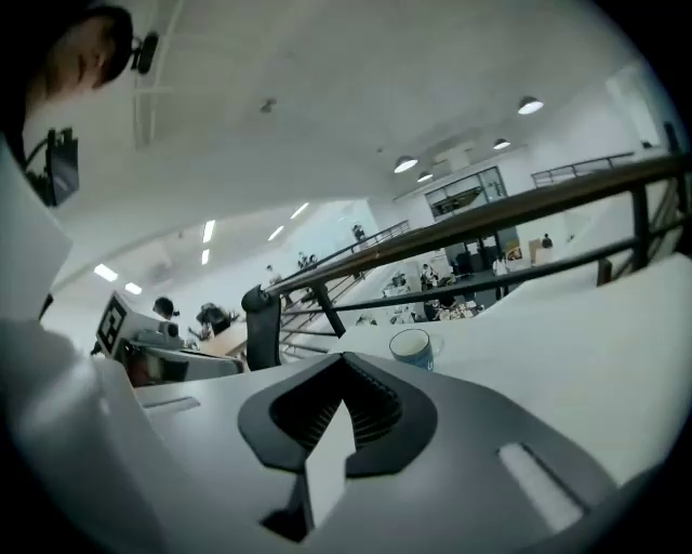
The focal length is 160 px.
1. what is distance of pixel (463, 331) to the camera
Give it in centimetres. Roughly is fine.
Maybe 34 centimetres.
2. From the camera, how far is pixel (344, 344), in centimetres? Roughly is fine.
The camera is 54 centimetres from pixel (344, 344).
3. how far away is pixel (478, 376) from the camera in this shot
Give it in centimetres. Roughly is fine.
Roughly 22 centimetres.
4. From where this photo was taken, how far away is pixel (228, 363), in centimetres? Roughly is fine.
Estimated at 13 centimetres.
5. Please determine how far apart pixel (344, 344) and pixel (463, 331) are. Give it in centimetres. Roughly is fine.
Best guess: 37 centimetres.
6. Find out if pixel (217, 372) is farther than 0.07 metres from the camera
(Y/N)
Y
